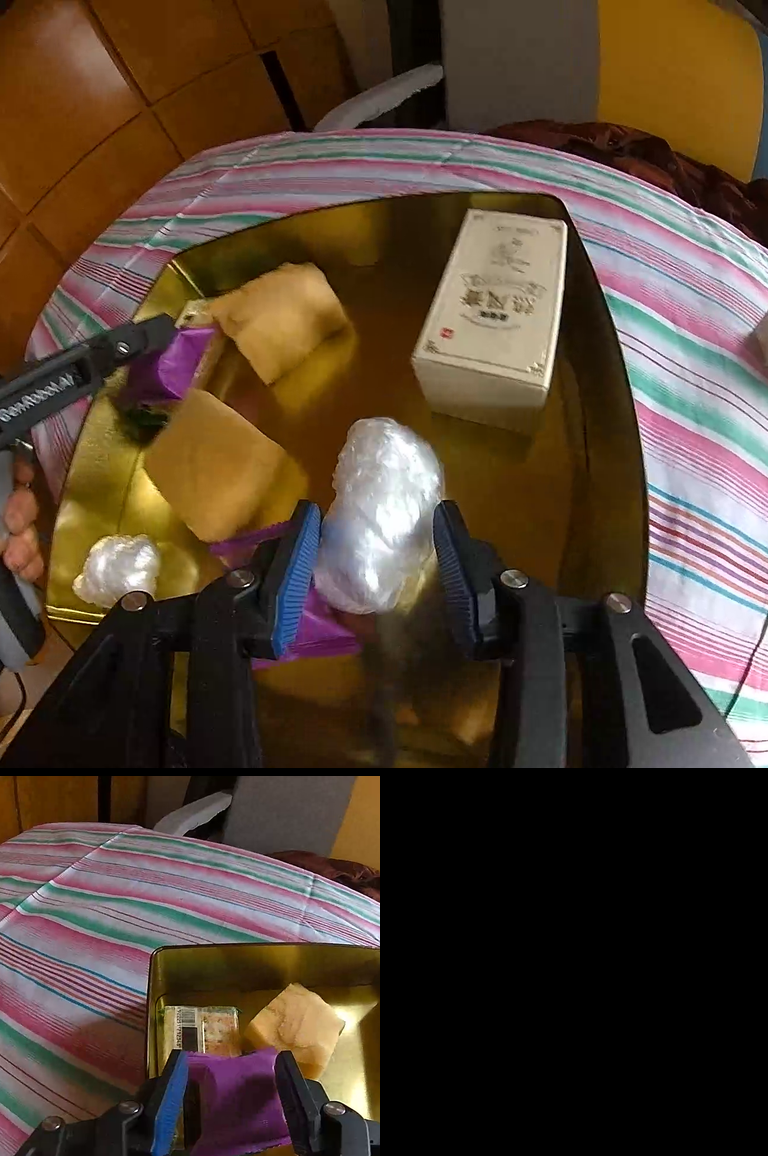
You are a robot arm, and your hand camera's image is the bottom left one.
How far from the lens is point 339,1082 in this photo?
0.533 ft

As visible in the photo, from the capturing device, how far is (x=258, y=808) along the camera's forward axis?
2.546 ft

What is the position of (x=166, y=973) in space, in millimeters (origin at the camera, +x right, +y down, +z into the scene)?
(-17, 5, 188)

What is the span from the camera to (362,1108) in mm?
147

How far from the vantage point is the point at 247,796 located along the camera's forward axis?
2.517 ft

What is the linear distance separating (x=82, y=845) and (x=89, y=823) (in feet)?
0.415

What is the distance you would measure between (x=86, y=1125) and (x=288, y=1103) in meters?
0.072

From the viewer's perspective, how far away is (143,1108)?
0.254 feet

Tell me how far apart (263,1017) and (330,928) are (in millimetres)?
192

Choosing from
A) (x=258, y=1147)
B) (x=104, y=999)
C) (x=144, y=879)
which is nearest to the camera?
(x=258, y=1147)

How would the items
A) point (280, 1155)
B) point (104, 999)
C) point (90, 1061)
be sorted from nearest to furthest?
point (280, 1155) → point (90, 1061) → point (104, 999)

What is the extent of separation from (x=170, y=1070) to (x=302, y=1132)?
0.056 m

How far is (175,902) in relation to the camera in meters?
0.295

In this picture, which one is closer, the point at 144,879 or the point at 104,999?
the point at 104,999

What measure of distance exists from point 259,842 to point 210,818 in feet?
0.825

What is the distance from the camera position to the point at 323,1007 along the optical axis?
0.171 meters

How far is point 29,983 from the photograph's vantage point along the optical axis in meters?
0.209

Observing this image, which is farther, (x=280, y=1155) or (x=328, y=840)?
(x=328, y=840)

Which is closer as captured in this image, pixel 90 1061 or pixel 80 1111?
pixel 80 1111

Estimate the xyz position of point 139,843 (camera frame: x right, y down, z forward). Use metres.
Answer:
(-0.089, -0.202, 0.404)

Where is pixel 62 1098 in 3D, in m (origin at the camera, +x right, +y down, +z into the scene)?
(-0.090, 0.086, 0.150)

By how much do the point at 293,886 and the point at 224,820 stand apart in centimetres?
64.4

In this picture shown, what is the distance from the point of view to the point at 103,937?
25.2cm
